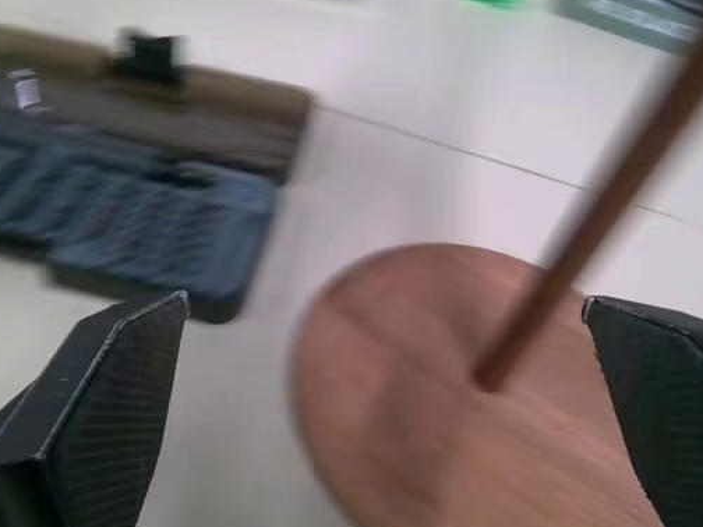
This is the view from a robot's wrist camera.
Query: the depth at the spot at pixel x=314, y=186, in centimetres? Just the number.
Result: 28.9
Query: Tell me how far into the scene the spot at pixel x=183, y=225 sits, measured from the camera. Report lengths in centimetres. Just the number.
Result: 22.7
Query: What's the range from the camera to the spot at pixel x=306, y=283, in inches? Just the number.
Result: 9.4
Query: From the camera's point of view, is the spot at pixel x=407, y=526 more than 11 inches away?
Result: no
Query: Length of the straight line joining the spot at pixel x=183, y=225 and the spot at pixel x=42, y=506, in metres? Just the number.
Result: 0.180
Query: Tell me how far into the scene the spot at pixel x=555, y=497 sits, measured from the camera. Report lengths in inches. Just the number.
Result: 7.5
